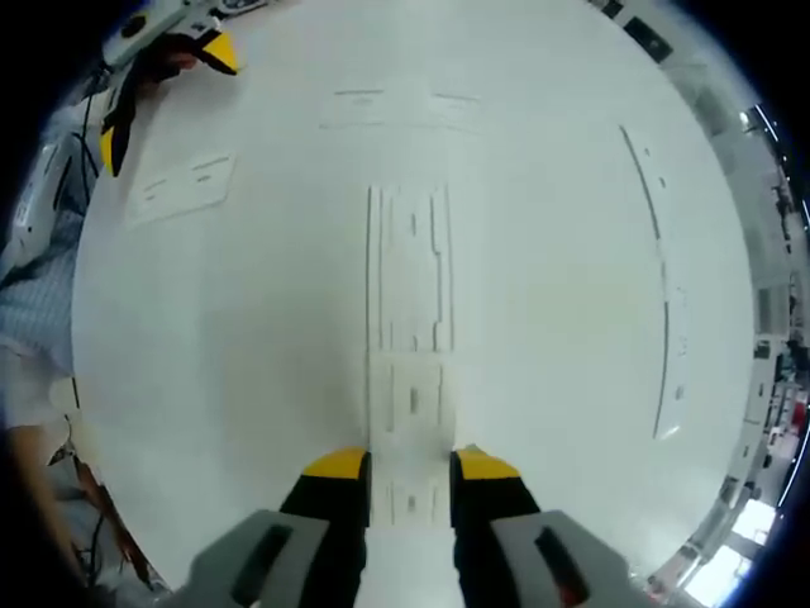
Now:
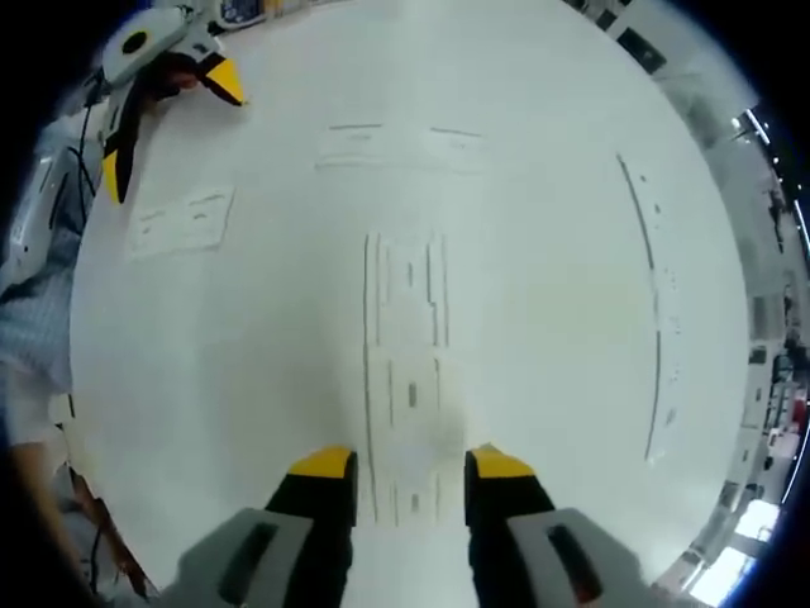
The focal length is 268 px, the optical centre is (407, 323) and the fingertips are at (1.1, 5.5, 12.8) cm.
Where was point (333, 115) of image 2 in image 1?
[335, 82]
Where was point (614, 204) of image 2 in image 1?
[616, 174]
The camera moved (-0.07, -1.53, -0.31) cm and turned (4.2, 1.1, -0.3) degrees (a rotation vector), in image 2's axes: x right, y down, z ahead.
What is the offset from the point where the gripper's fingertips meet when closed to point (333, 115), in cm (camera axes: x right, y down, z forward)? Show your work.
Match in image 1: (335, 82)
Lens distortion: too large to triangulate
Depth ≈ 13.4 cm
Right of the camera ≈ -4.9 cm
Down from the camera ≈ -13.9 cm
From the fingertips = (right, down, depth) − fingertips = (-4.9, -13.9, 13.4) − (1.1, 5.5, 12.8) = (-6.0, -19.4, 0.6) cm
If I closed now, would that point be between the fingertips? no
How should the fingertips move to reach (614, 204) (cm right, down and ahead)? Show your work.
Match in image 1: (616, 174)
Lens distortion: too large to triangulate
Depth ≈ 15.4 cm
Right of the camera ≈ 17.0 cm
Down from the camera ≈ -9.7 cm
From the fingertips = (right, down, depth) − fingertips = (17.0, -9.7, 15.4) − (1.1, 5.5, 12.8) = (15.9, -15.2, 2.6) cm
If I closed now, would that point be between the fingertips? no
